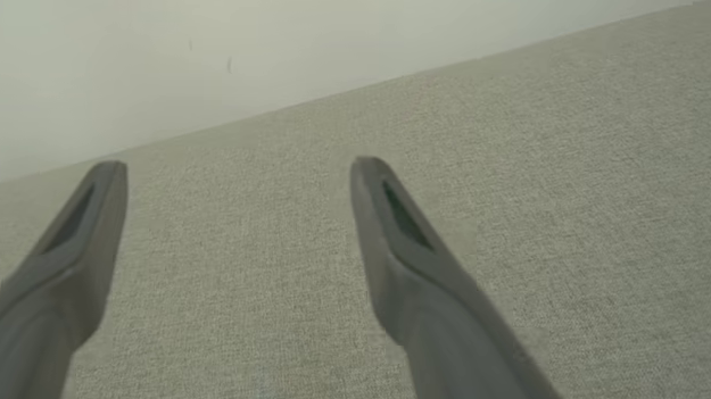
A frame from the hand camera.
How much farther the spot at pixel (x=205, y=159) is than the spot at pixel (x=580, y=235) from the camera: 14.1 cm.
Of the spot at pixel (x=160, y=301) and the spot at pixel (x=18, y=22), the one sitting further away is the spot at pixel (x=18, y=22).
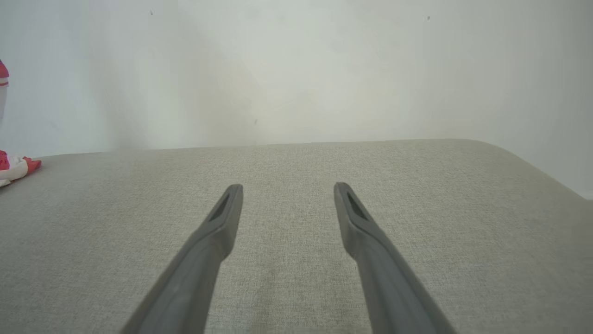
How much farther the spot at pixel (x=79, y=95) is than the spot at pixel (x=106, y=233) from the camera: 31.2 cm.
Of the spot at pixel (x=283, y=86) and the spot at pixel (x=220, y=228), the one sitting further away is the spot at pixel (x=283, y=86).
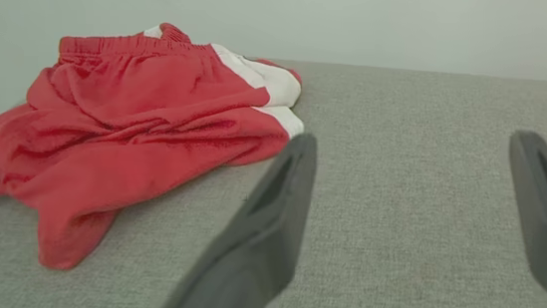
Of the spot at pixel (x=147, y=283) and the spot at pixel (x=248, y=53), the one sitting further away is the spot at pixel (x=248, y=53).
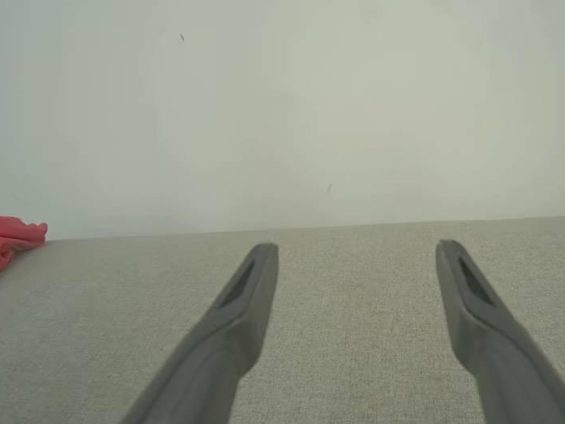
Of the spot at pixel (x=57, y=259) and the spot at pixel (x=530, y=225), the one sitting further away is the spot at pixel (x=57, y=259).
